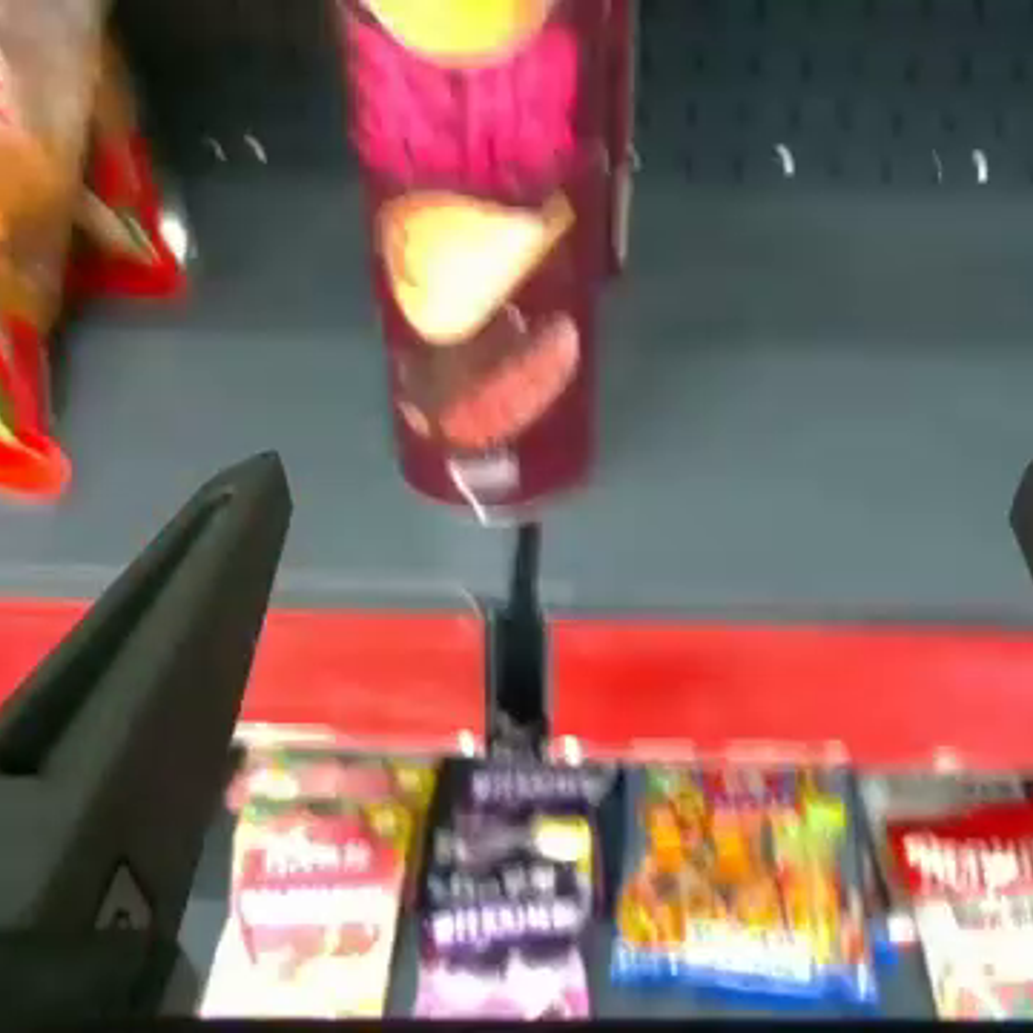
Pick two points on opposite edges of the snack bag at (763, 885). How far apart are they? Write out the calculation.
Real size ~ 15.1 cm
Edge pixels: (627, 880), (859, 889)
Size in the image = sqrt((859 - 627)**2 + (889 - 880)**2) = 232 px
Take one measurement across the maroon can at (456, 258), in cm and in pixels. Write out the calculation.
Real size ~ 6.2 cm
Edge pixels: (374, 258), (609, 258)
Size in the image = 609 - 374 = 235 px
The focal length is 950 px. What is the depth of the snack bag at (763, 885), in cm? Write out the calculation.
Depth = focal length * real size / size in the image = 950 * 15.1 / 232 = 61.8 cm
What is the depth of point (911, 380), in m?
0.36
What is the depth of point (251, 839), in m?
0.64
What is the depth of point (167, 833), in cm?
9.2
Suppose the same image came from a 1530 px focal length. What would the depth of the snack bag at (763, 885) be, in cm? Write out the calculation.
Depth = focal length * real size / size in the image = 1530 * 15.1 / 232 = 99.6 cm
